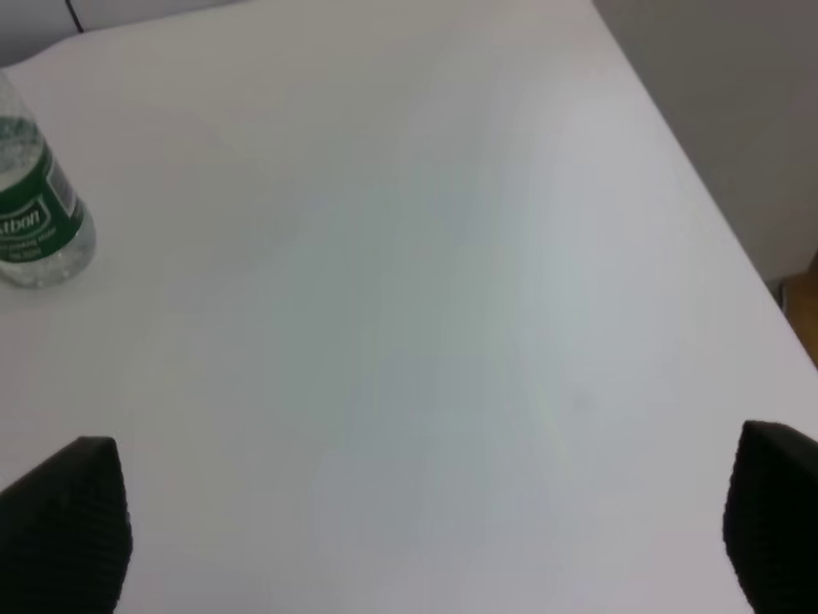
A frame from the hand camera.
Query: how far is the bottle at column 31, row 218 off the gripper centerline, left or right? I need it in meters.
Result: left by 0.209 meters
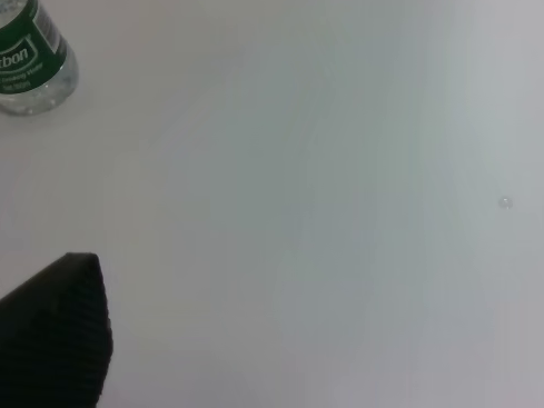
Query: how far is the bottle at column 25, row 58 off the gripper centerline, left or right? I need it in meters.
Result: left by 0.208 meters
